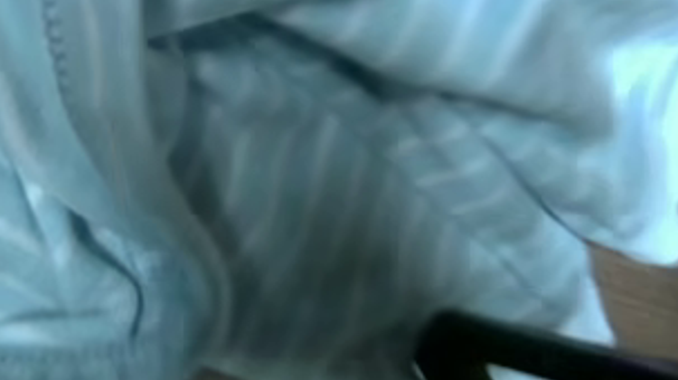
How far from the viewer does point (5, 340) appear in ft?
0.429

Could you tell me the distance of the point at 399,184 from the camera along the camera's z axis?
0.549ft

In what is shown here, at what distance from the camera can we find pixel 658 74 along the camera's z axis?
0.195 metres

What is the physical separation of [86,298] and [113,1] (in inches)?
2.35

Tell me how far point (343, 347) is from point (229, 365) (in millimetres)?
28

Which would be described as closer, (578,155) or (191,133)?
(191,133)

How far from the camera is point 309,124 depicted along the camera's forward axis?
0.152 metres

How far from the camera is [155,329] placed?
0.140 metres

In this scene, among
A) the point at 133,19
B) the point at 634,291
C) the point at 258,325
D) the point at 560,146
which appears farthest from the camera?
the point at 634,291

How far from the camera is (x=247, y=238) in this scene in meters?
0.150

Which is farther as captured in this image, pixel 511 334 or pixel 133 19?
pixel 511 334

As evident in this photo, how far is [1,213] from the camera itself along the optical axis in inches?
4.67

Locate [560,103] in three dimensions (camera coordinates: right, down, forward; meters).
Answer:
(0.048, -0.019, 0.165)

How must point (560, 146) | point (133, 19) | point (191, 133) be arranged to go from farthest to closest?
1. point (560, 146)
2. point (191, 133)
3. point (133, 19)

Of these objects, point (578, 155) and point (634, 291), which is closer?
point (578, 155)

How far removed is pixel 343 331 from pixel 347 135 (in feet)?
0.150

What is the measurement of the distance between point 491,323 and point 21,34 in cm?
12.5

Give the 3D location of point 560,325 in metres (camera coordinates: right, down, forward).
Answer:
(0.059, 0.036, 0.203)

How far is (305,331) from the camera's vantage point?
0.163 m

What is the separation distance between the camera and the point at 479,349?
175 mm

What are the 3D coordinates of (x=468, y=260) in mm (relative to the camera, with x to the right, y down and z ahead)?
(31, 17, 182)

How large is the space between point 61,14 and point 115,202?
0.032 meters

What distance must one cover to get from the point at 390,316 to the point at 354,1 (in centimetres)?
7.7
